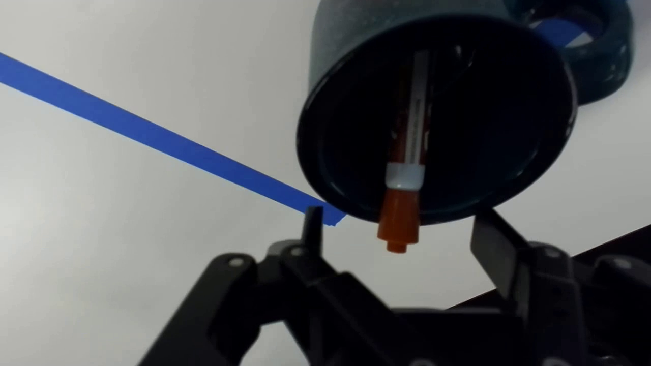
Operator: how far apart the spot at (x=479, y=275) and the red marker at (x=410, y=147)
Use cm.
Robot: 31.7
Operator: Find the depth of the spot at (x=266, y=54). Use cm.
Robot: 21.6
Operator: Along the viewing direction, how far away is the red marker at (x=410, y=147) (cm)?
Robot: 16.0
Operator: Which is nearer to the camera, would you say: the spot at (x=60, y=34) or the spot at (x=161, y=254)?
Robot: spot at (x=60, y=34)
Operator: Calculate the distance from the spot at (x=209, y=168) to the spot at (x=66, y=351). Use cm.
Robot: 52.6
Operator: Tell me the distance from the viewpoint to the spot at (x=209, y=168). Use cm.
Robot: 28.9
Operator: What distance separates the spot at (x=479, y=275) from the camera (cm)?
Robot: 42.1
